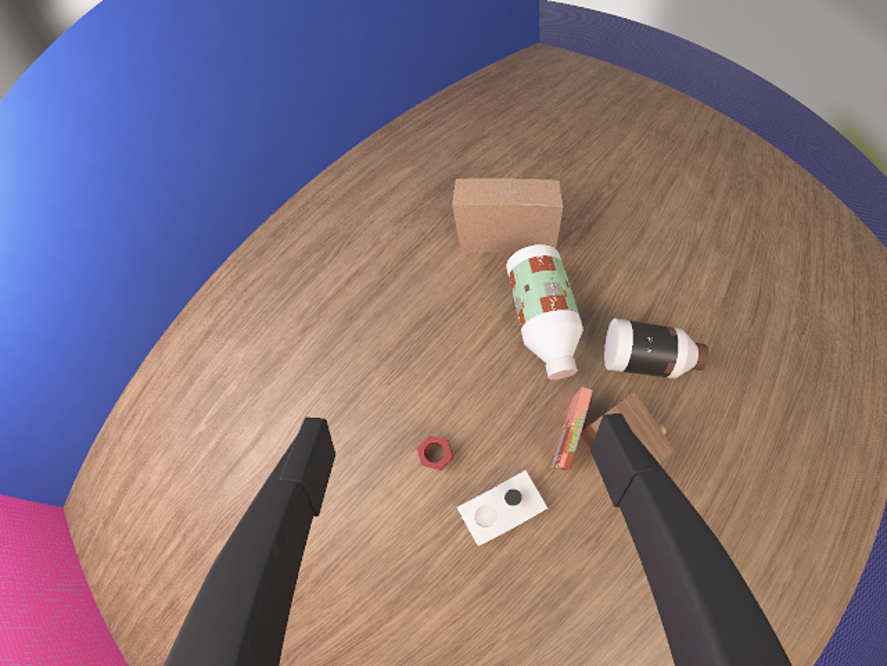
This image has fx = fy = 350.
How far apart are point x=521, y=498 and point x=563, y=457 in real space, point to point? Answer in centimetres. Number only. 6
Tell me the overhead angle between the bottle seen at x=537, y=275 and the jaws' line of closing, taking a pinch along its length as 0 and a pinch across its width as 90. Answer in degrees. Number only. 84
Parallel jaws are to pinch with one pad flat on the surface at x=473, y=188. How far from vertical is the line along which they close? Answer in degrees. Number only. 0
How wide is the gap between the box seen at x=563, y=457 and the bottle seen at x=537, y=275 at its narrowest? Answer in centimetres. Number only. 2
